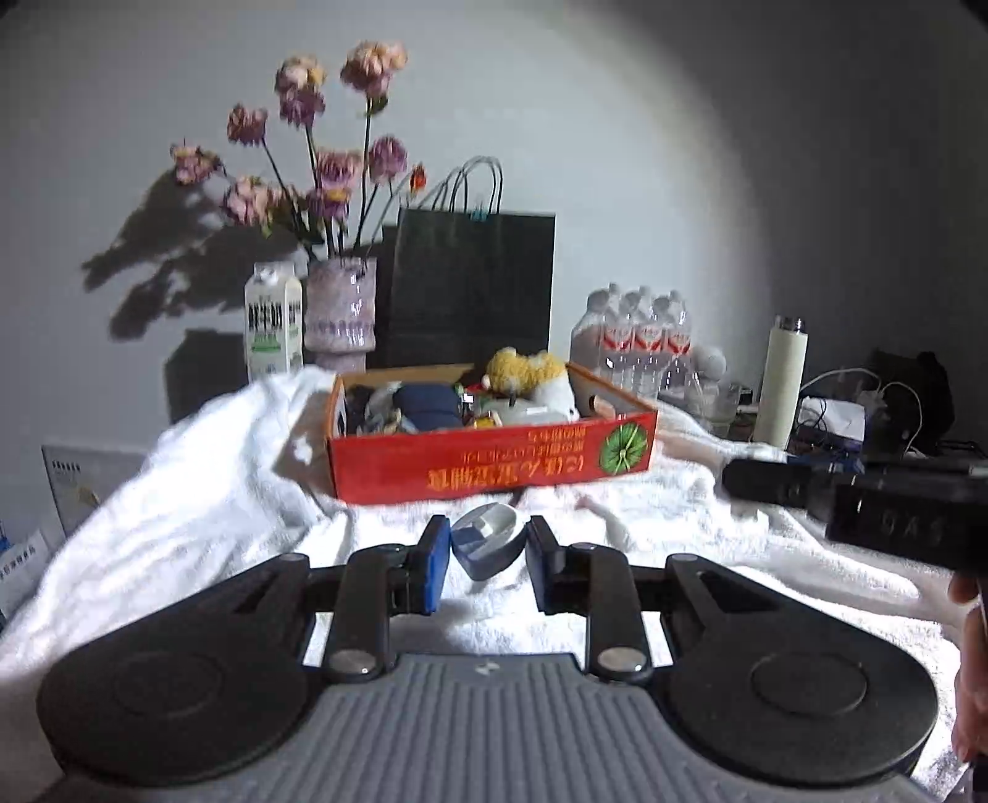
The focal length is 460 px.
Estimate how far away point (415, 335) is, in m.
0.702
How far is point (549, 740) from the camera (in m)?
0.045
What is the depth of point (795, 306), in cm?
85.4
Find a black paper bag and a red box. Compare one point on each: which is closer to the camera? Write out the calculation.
Black paper bag: at (471, 283), depth ≈ 69.6 cm
Red box: at (447, 464), depth ≈ 40.5 cm
Comparison: 40.5 < 69.6
Closer: red box
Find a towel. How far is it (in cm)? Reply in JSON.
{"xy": [231, 489], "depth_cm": 39.5}
